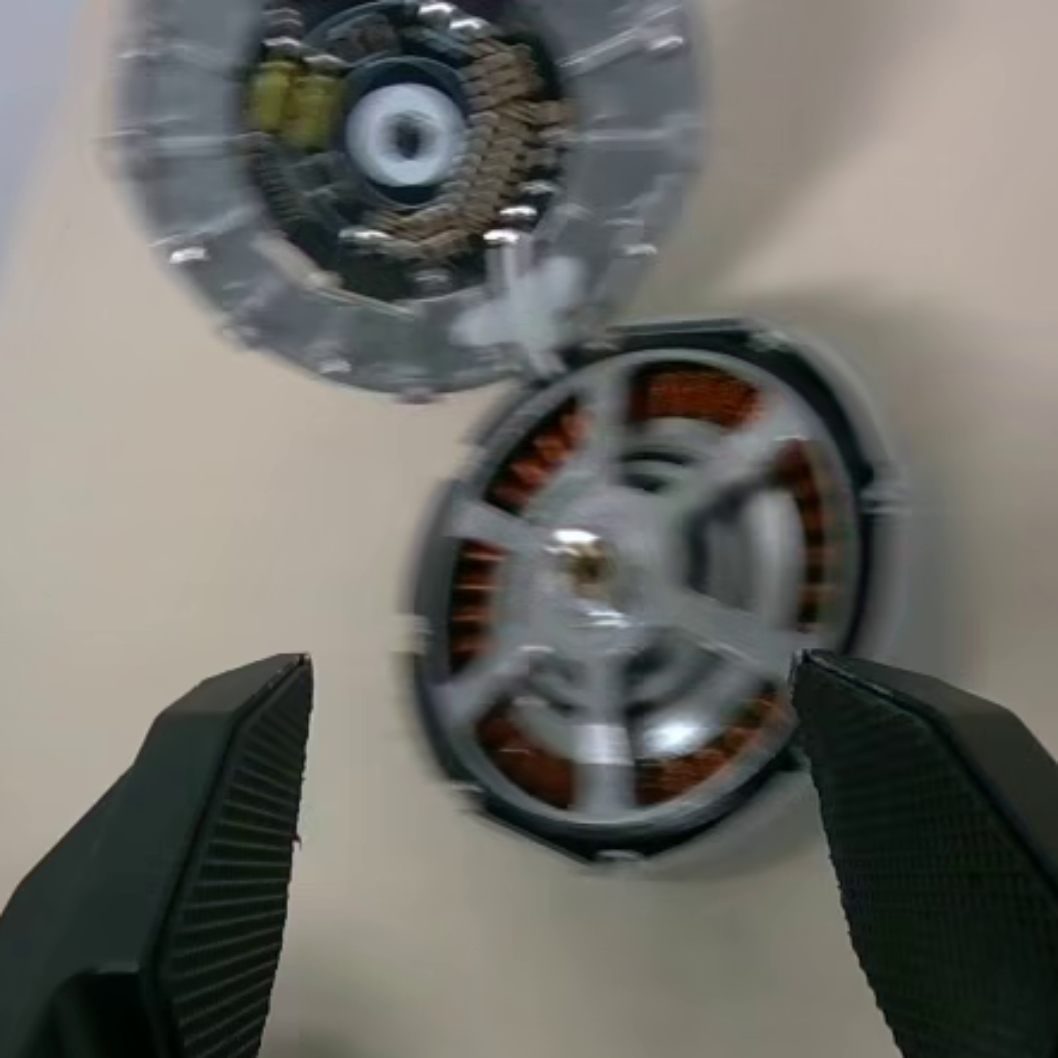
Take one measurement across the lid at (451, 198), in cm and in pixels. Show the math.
Actual size: about 9.2 cm
Endpoints: (137, 198), (683, 198)
Size in pixels = 683 - 137 = 546 px
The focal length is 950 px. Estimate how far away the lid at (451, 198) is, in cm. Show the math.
Distance = focal length * actual size / size in pixels = 950 * 9.2 / 546 = 16.0 cm
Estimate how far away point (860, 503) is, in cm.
13.1
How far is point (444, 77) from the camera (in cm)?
14.9
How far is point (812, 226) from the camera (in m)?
0.18
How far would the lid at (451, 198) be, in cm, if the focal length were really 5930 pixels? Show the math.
Distance = focal length * actual size / size in pixels = 5930 * 9.2 / 546 = 99.9 cm
